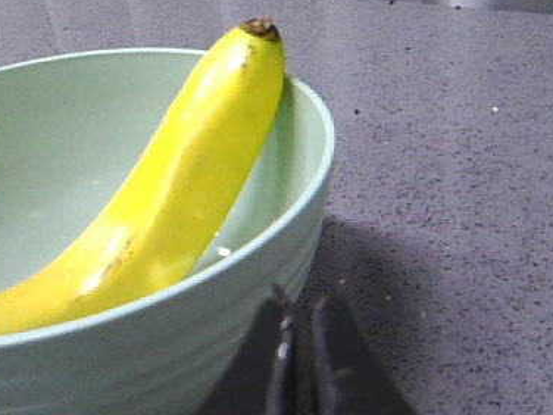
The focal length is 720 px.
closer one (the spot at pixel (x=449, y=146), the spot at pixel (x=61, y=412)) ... spot at pixel (x=61, y=412)
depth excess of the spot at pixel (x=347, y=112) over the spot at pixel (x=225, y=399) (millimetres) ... 399
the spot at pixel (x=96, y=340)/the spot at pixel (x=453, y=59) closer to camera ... spot at pixel (x=96, y=340)
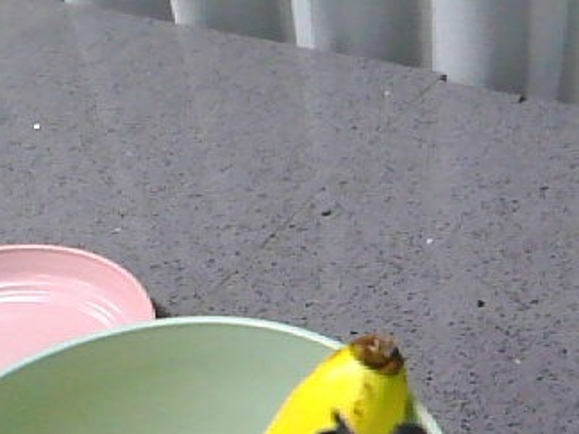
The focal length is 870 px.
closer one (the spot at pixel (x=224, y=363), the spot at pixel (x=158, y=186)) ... spot at pixel (x=224, y=363)
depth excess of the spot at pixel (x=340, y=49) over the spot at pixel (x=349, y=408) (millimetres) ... 497
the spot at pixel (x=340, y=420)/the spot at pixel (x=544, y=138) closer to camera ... spot at pixel (x=340, y=420)
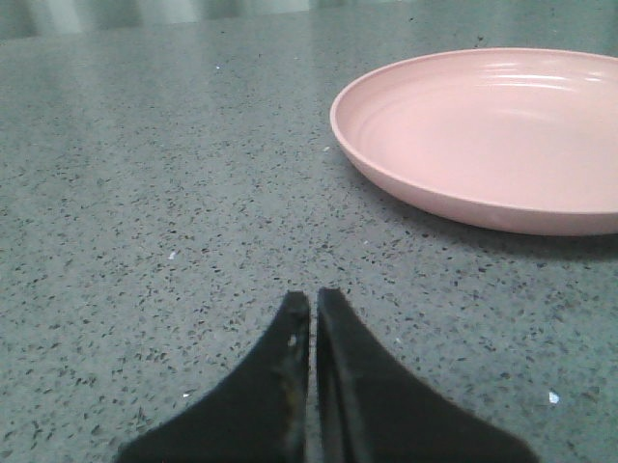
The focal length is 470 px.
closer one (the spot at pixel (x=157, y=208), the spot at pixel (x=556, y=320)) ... spot at pixel (x=556, y=320)
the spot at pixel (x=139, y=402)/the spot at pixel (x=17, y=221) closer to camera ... spot at pixel (x=139, y=402)
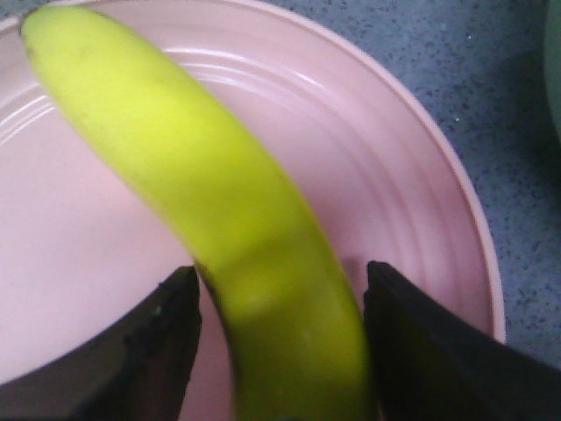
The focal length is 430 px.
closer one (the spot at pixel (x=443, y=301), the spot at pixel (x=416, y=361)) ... spot at pixel (x=416, y=361)
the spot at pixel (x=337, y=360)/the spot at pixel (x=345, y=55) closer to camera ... spot at pixel (x=337, y=360)
